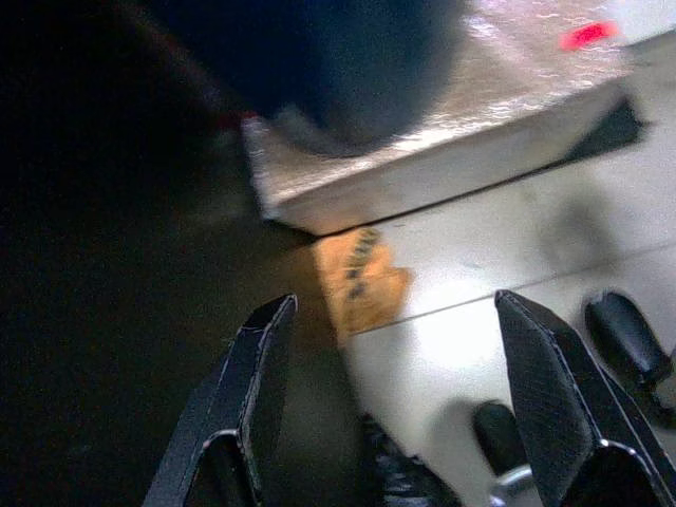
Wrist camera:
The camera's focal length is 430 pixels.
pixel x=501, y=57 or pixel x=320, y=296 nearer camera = pixel x=501, y=57
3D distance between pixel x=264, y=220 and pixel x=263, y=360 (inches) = 16.2
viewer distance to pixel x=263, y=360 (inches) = 3.3
